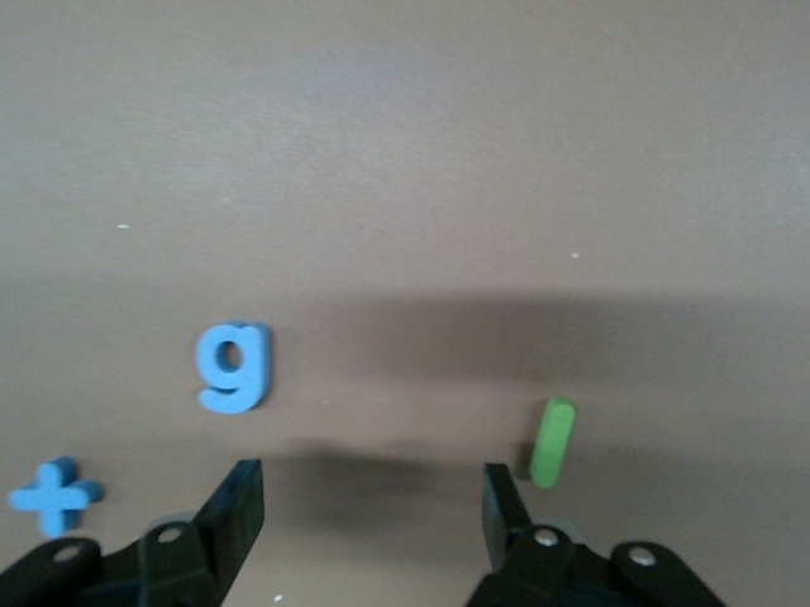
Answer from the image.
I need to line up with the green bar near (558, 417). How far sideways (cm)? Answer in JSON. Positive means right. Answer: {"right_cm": 6.5}
